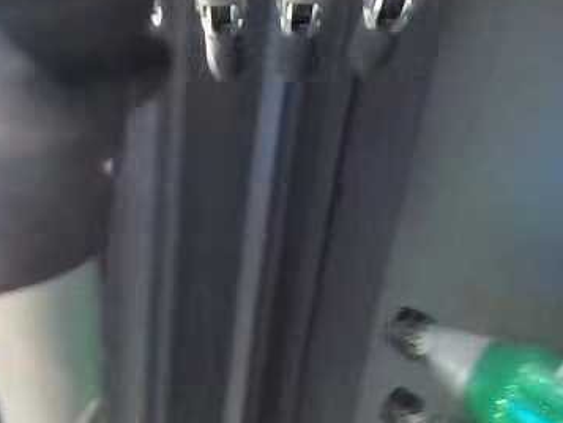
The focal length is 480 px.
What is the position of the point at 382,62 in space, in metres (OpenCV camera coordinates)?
(0.032, -0.048, 0.156)

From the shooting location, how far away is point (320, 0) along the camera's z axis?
134mm

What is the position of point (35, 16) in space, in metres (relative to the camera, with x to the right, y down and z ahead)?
(-0.025, -0.020, 0.045)

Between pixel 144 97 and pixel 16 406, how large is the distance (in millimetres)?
50

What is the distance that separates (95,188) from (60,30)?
0.022 metres

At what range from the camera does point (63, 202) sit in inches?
2.32

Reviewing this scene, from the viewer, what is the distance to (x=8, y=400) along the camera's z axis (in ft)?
0.223

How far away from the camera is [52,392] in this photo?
71mm

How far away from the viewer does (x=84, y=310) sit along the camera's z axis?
68 millimetres

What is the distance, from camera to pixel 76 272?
0.065 meters

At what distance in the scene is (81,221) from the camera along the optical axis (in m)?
0.062

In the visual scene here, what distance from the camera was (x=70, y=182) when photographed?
58 mm

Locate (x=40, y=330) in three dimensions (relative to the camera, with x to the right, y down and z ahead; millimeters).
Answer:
(-34, 17, 65)

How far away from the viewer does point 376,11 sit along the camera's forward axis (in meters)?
0.128
